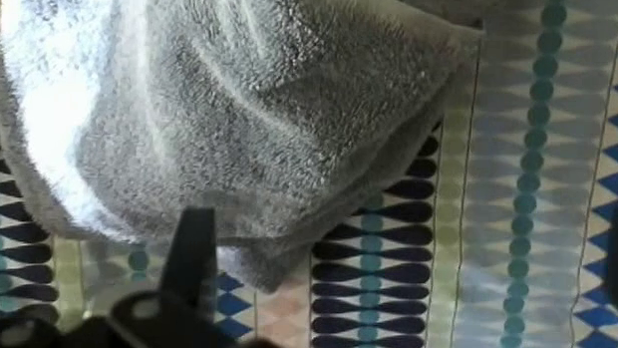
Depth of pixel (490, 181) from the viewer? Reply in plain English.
The distance between the camera and pixel (490, 181) comes out to 56.6 cm.
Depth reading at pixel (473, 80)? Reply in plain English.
The distance between the lens and pixel (473, 80) is 52.8 cm.
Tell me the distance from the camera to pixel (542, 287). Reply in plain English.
The image puts pixel (542, 287) at a depth of 60.9 cm.
